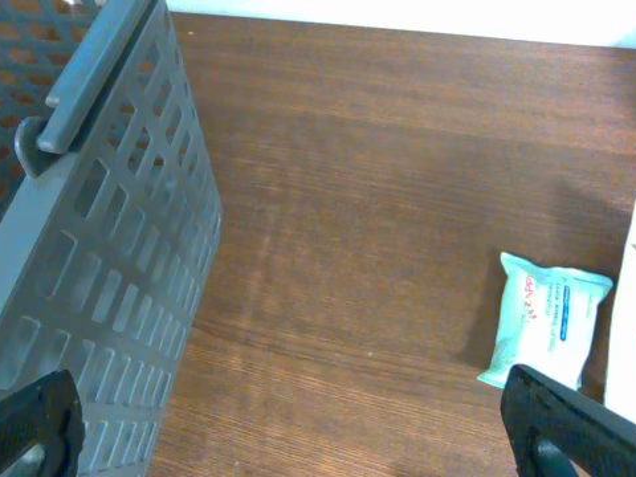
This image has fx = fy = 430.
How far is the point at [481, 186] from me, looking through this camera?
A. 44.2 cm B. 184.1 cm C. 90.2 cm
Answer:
A
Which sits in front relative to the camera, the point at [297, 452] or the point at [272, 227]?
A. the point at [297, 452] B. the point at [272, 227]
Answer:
A
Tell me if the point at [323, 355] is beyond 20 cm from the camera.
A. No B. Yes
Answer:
B
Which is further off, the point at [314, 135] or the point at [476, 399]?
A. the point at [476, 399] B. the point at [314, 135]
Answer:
B
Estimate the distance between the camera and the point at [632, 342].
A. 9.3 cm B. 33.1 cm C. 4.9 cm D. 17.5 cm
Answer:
B
